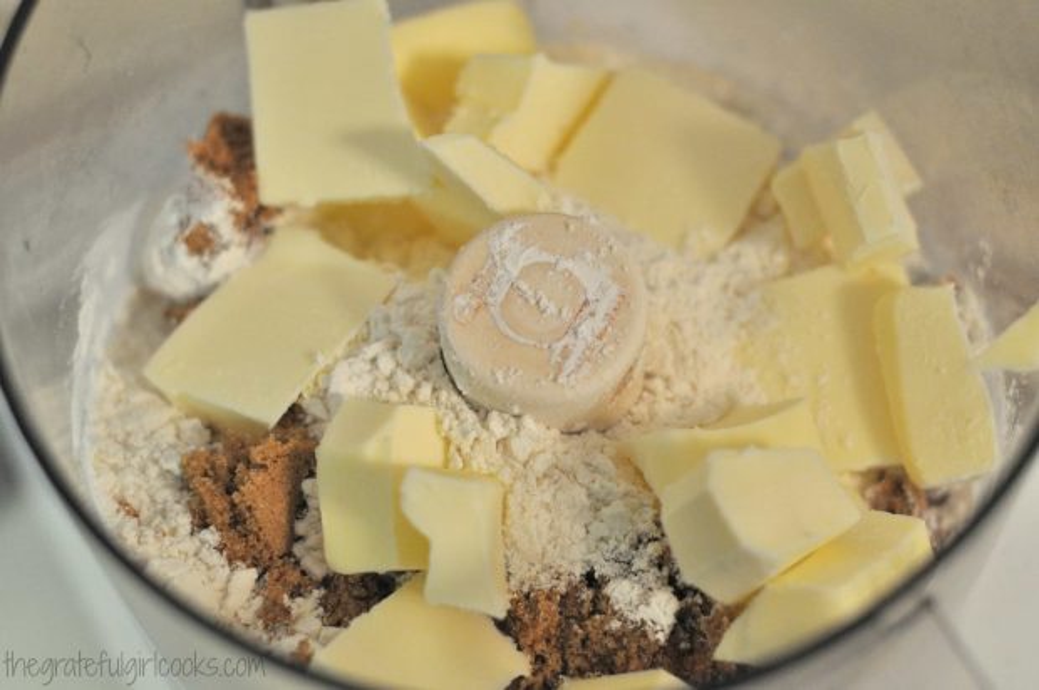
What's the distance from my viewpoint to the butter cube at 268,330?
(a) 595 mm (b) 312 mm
(b) 312 mm
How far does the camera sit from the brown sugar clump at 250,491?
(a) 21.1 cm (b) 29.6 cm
(b) 29.6 cm
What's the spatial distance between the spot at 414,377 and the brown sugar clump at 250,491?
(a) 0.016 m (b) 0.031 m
(b) 0.031 m
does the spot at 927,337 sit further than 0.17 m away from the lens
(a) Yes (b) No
(a) Yes
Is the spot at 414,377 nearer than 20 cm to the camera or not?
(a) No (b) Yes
(a) No
